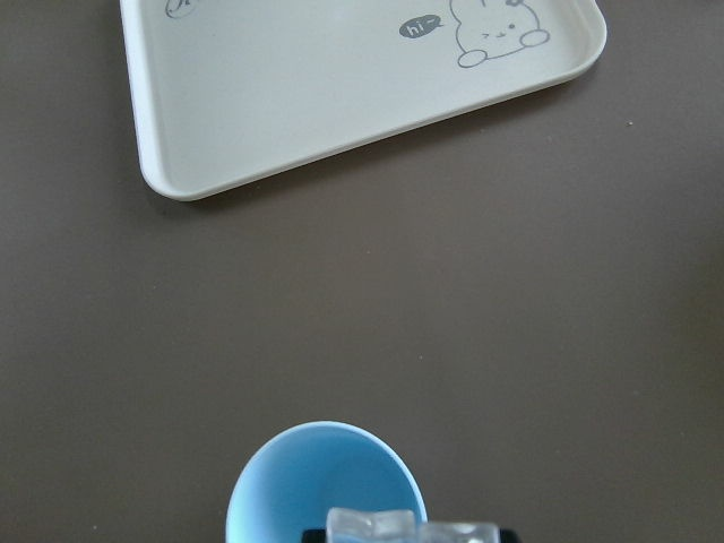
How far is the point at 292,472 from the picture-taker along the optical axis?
23.2 cm

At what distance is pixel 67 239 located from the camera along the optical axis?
348 millimetres

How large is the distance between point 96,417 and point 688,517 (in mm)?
317

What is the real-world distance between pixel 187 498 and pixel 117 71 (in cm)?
30.2

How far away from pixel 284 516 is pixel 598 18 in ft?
1.09

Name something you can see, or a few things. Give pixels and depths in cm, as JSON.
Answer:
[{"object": "held ice", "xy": [407, 525], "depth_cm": 14.4}]

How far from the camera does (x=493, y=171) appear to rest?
313 millimetres

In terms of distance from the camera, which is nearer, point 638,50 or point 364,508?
point 364,508

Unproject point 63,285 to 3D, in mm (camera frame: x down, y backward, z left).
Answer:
(10, -338, 194)

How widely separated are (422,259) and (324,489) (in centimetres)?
13.4

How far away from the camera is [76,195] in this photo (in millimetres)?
358

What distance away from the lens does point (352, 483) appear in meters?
0.26

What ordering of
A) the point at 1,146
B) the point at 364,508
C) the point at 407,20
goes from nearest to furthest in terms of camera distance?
1. the point at 364,508
2. the point at 407,20
3. the point at 1,146

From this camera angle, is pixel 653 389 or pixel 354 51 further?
pixel 354 51

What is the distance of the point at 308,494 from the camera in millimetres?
256

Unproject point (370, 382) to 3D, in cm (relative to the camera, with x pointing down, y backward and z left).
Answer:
(6.2, -28.7, -0.4)

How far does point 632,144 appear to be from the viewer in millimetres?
304

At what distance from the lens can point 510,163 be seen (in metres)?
0.31
